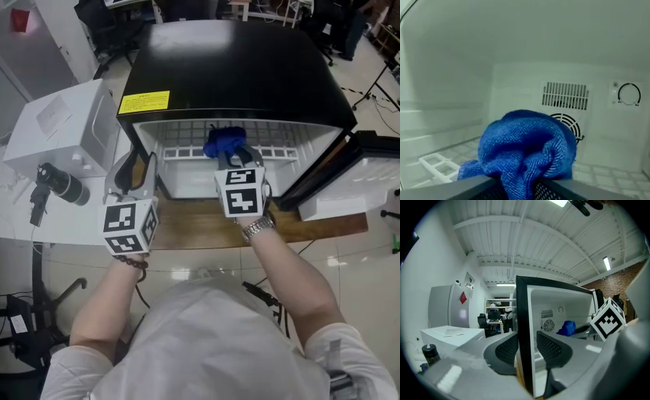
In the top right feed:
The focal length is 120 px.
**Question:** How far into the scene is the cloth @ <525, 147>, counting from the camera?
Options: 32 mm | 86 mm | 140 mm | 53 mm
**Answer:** 86 mm

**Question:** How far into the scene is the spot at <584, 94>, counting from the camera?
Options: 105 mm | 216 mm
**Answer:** 216 mm

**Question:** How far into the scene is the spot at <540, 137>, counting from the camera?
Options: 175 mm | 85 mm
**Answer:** 85 mm

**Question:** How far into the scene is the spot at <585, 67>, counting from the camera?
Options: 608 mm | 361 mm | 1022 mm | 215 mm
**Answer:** 215 mm

